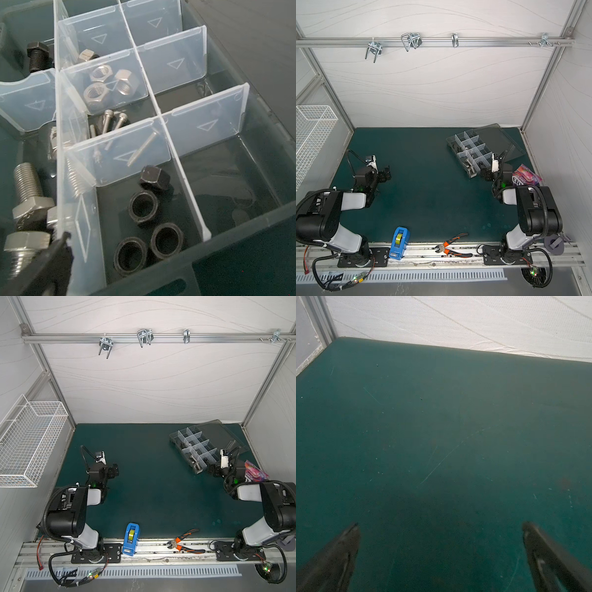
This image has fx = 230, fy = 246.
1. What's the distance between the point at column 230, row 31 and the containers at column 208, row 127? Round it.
Around 0.17 m.
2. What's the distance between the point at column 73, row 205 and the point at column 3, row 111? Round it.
Around 0.12 m.
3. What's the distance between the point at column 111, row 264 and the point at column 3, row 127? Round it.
Around 0.14 m.
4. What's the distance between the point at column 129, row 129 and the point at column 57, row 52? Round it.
Around 0.11 m.
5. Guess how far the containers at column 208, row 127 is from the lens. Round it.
The containers at column 208, row 127 sit about 0.17 m away.
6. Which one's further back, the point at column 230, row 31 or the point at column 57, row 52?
The point at column 230, row 31 is more distant.
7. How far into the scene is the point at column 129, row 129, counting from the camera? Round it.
Looks like 0.15 m.
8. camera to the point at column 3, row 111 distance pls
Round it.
The depth is 0.22 m.
